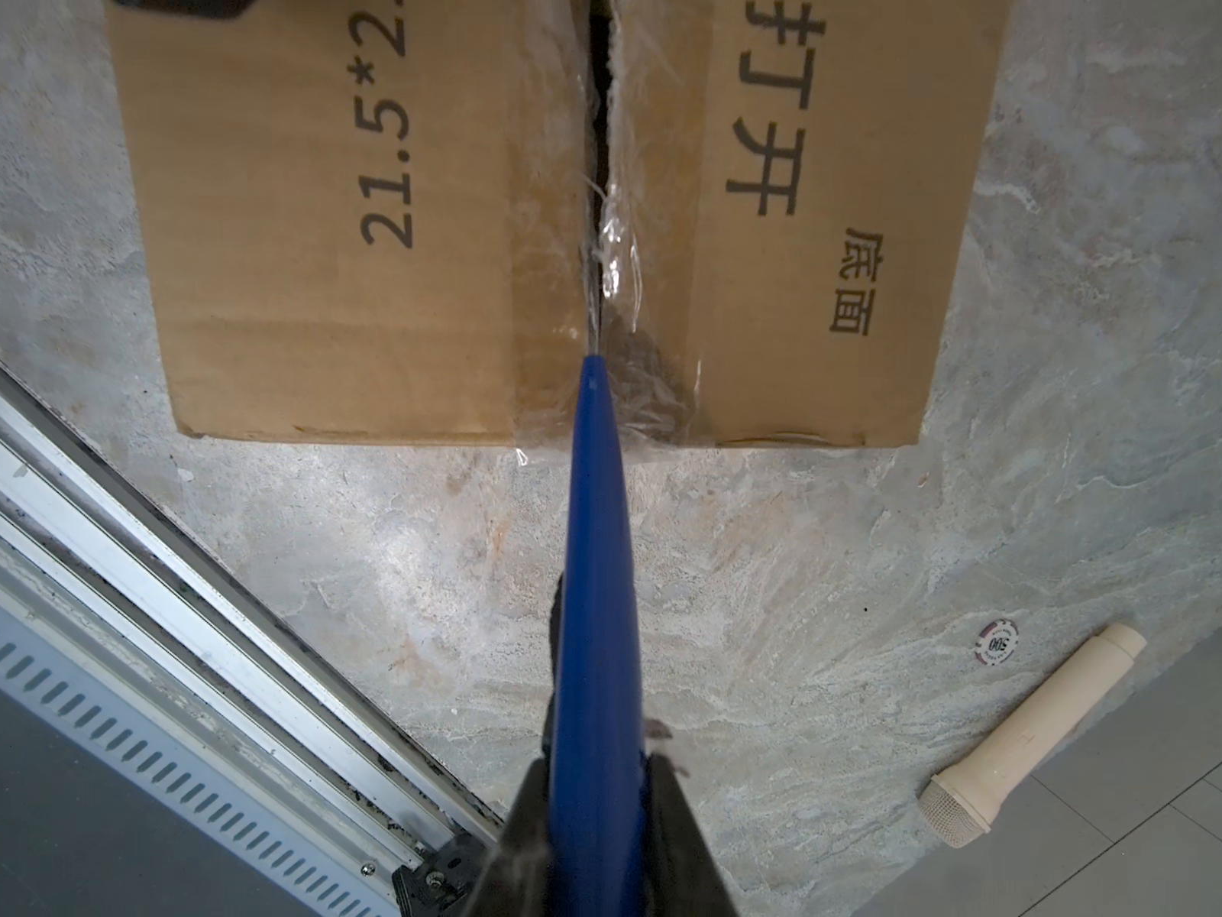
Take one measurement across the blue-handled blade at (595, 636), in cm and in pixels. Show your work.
Physical size ≈ 1.2 cm
Opposite edges: (560, 636), (638, 636)
Size in pixels = 638 - 560 = 78 px
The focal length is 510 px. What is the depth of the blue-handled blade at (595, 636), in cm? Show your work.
Depth = focal length * physical size / size in pixels = 510 * 1.2 / 78 = 7.8 cm
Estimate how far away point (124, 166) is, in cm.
25.1
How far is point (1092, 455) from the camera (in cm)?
40.9
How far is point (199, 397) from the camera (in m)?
0.128
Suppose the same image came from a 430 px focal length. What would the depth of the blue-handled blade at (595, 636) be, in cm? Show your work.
Depth = focal length * physical size / size in pixels = 430 * 1.2 / 78 = 6.6 cm
